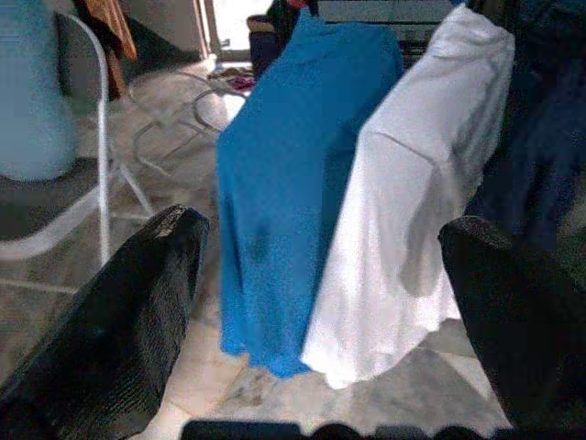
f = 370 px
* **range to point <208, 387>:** 86.5 centimeters
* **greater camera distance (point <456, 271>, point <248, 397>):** Point <248, 397>
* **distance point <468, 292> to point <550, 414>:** 2.9 centimeters
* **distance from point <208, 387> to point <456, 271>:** 88.9 centimeters
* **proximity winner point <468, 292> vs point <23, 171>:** Point <468, 292>
